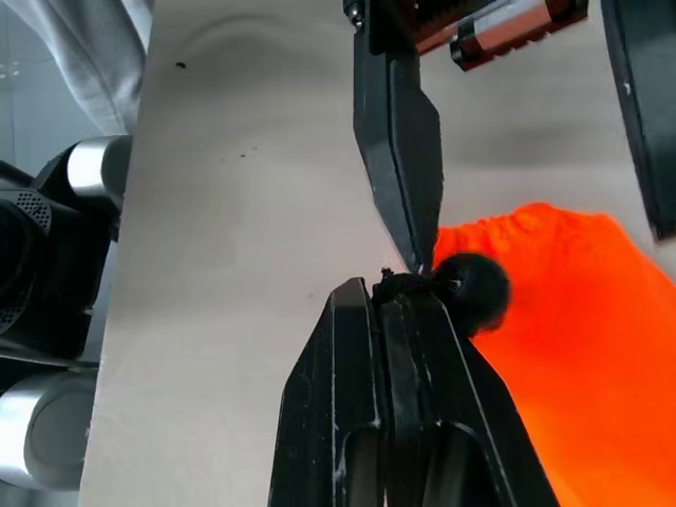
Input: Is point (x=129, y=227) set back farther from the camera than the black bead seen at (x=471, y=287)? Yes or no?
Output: Yes
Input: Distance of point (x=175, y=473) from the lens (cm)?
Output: Roughly 19.3 cm
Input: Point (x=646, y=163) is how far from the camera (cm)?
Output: Roughly 7.4 cm
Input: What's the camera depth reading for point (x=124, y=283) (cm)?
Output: Roughly 22.9 cm
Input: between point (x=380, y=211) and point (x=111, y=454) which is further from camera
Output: Point (x=111, y=454)
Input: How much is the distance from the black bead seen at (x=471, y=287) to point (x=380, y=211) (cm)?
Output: Roughly 3.1 cm
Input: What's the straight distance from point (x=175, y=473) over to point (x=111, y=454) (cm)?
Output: Roughly 3.4 cm
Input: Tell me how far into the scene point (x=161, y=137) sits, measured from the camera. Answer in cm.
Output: Roughly 26.2 cm
